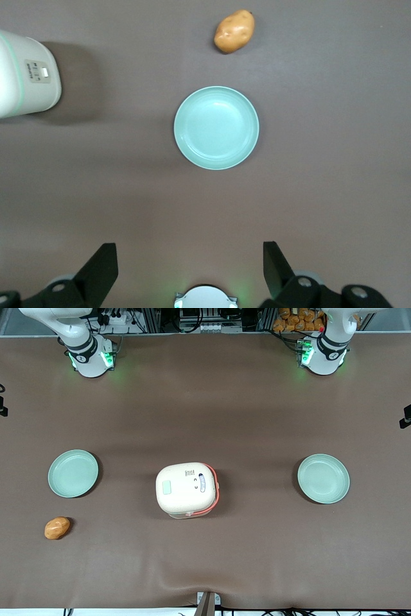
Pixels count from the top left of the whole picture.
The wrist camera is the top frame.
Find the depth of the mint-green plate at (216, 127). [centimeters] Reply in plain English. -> In camera coordinates, the mint-green plate at (216, 127) has a depth of 59.0 cm.
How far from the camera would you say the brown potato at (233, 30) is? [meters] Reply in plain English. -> Along the camera's viewing axis, the brown potato at (233, 30) is 0.501 m out.
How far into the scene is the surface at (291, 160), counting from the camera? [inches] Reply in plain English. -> The camera sees the surface at (291, 160) at a depth of 24.4 in.
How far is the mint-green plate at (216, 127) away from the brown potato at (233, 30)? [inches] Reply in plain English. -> In the real scene, the mint-green plate at (216, 127) and the brown potato at (233, 30) are separated by 8.3 in, point to point.
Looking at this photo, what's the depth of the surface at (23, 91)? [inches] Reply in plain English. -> The surface at (23, 91) has a depth from the camera of 17.8 in.
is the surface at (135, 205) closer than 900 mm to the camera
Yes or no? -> Yes.
